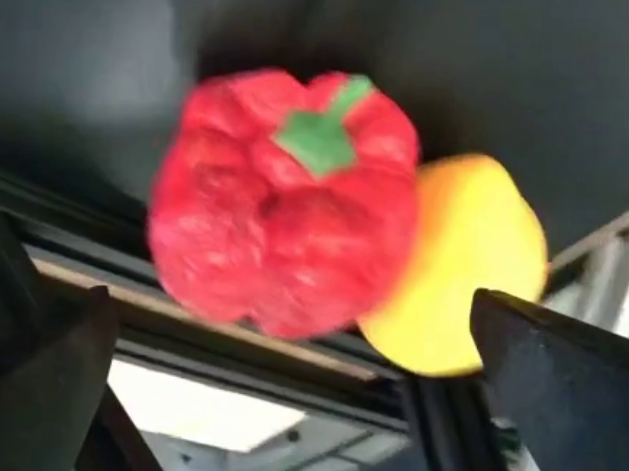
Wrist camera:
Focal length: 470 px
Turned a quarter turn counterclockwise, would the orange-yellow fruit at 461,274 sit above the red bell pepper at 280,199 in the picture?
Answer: yes
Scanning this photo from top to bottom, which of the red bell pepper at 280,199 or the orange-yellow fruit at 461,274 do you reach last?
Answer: the orange-yellow fruit
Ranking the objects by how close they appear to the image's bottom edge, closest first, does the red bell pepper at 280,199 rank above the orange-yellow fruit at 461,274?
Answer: no
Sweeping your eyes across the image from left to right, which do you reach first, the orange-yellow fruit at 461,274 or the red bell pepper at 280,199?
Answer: the red bell pepper
